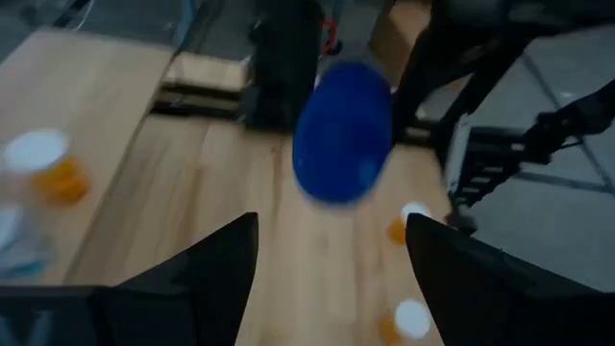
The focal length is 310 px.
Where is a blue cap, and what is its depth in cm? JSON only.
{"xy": [343, 130], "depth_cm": 13.1}
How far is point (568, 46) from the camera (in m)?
3.435
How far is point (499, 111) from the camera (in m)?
2.427
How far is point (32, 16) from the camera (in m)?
2.037
